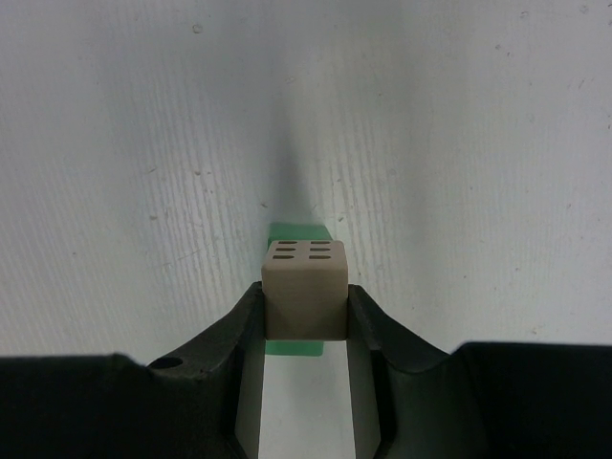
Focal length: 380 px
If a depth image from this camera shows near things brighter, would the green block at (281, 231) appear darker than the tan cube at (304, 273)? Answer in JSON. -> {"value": "yes"}
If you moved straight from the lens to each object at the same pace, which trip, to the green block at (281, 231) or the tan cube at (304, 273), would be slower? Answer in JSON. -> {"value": "the green block"}
